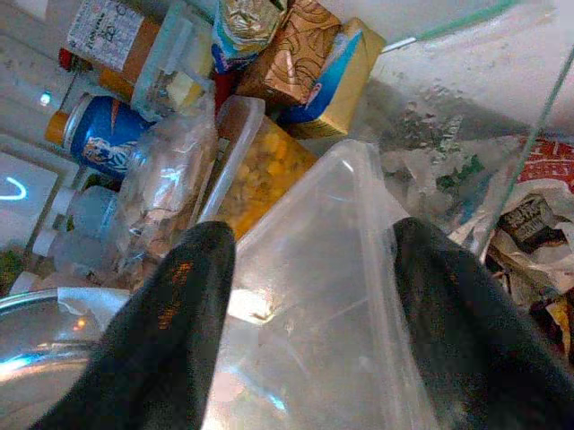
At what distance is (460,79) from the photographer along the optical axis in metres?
0.22

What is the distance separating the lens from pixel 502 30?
17.6 cm

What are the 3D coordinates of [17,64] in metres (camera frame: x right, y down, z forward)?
(-0.288, -0.155, 0.389)

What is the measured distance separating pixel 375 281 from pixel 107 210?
316 millimetres

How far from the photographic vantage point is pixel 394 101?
0.27m

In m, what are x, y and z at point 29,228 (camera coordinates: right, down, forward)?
(-0.277, 0.020, 0.389)

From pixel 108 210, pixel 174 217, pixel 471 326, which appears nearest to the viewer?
pixel 471 326

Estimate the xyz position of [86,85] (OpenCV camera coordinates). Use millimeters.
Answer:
(-217, -134, 392)

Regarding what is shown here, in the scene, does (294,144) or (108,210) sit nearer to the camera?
(294,144)

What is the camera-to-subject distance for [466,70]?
0.21 m

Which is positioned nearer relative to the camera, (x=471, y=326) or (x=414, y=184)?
(x=471, y=326)

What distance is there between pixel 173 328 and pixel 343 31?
0.25 m

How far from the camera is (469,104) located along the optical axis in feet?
0.79

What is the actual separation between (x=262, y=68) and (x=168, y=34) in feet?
0.33

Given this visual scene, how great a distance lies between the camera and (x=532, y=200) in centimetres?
23.9

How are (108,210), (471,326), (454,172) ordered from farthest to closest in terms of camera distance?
(108,210), (454,172), (471,326)

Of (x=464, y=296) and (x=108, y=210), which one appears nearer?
(x=464, y=296)

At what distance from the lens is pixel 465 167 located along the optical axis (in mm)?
280

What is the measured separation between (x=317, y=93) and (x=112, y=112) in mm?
193

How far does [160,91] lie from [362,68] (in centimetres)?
17.2

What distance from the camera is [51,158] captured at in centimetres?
40.4

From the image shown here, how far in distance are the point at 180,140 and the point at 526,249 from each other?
0.765 feet

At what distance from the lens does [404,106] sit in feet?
0.87
